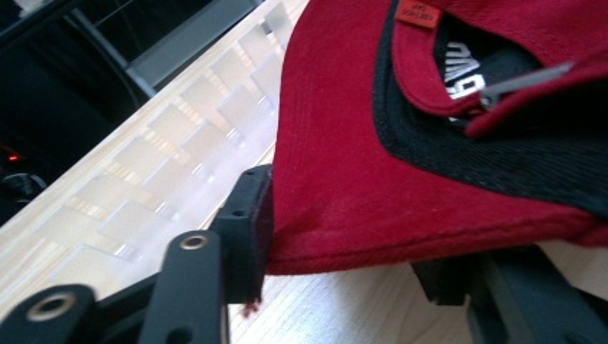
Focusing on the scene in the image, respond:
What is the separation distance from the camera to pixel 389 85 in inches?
5.97

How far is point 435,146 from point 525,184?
0.106 feet

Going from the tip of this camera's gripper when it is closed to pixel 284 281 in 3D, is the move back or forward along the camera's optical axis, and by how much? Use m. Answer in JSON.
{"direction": "forward", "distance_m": 0.107}

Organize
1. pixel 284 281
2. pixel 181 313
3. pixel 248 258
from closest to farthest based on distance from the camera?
pixel 181 313 → pixel 248 258 → pixel 284 281

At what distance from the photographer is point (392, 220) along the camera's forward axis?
0.084 metres

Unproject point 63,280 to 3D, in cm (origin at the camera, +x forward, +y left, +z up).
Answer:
(20.5, 15.9, -7.2)

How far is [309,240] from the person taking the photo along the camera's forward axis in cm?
9.3

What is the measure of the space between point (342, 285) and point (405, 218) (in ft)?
0.465

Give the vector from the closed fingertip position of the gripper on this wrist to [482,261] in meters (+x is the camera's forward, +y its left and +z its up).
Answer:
(-0.043, -0.031, -0.013)

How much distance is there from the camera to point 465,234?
6.9 centimetres

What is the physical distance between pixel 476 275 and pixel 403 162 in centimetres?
4.6

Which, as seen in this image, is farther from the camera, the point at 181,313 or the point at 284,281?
the point at 284,281

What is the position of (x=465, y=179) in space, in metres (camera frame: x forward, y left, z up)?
(0.084, -0.043, -0.002)

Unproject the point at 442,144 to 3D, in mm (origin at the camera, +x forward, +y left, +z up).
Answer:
(98, -44, 9)

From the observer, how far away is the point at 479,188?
0.262 feet

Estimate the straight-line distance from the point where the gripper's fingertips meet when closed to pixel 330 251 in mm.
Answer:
31

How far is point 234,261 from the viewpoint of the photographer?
78mm

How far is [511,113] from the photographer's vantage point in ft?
0.275

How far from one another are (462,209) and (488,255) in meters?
0.012

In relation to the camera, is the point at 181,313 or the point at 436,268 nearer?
the point at 181,313

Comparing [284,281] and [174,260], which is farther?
[284,281]

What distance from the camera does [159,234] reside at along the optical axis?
0.249 meters

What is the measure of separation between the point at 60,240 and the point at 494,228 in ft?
0.830

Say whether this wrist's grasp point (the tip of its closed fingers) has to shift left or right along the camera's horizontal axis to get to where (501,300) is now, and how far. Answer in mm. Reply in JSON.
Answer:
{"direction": "right", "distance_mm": 29}

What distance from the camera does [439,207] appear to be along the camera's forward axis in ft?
0.259

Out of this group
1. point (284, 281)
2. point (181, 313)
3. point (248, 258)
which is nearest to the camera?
point (181, 313)

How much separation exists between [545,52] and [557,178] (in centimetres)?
10.1
